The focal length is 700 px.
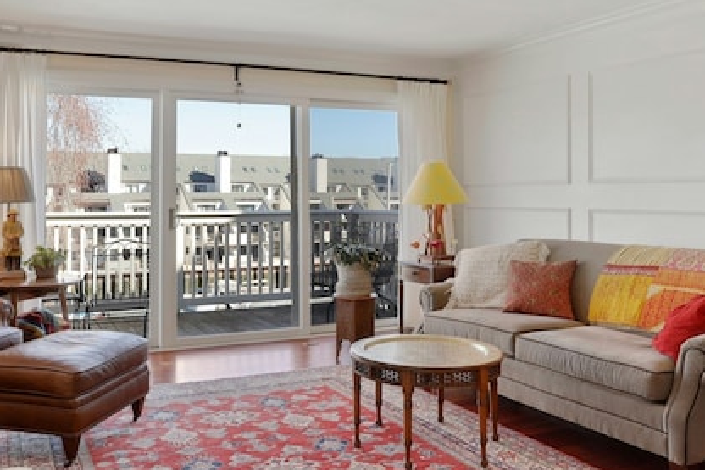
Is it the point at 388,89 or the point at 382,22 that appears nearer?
the point at 382,22

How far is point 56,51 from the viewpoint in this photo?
4.84 m

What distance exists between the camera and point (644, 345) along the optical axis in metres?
3.29

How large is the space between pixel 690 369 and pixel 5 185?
3842 mm

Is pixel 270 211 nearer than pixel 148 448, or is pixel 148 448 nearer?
pixel 148 448

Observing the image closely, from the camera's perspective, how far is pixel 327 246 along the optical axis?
19.8 feet

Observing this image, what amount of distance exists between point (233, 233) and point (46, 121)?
5.62ft

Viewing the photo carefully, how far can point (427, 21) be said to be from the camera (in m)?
4.92

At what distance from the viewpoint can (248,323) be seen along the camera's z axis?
5780mm

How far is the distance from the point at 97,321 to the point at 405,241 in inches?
105

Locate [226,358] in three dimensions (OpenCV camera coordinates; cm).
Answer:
(-92, 90, 496)

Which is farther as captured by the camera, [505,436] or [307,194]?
[307,194]

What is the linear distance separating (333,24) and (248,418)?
2.80 m

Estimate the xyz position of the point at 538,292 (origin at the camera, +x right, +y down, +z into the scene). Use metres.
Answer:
(1.05, 0.33, 4.06)

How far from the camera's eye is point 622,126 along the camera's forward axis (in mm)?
4890

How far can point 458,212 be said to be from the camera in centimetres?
634

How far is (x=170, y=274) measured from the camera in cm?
528

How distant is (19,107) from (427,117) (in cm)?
328

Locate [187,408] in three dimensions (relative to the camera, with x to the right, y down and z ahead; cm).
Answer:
(-90, 94, 370)

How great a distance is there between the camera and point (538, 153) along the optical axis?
5548 mm

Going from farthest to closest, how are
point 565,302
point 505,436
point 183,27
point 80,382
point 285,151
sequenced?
point 285,151
point 183,27
point 565,302
point 505,436
point 80,382

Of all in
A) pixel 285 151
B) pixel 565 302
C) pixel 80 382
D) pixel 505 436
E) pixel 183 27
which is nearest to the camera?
pixel 80 382

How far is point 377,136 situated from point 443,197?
1452 millimetres
